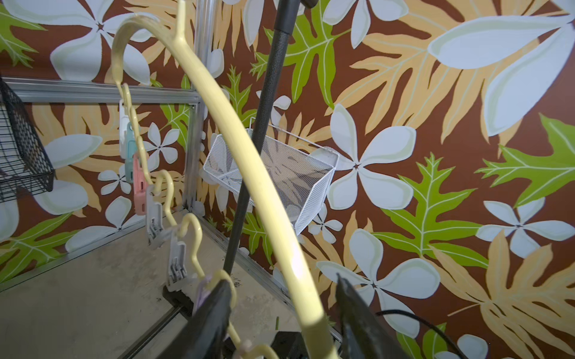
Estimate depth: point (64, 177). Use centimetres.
Approximately 44.5 cm.
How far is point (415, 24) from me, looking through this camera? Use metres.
Approximately 0.322 m.
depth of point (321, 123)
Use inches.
Approximately 17.6 in.
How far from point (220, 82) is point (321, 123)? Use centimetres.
Approximately 32.6 cm.
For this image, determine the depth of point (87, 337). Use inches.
Approximately 15.6 in.
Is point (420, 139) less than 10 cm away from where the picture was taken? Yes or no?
No.
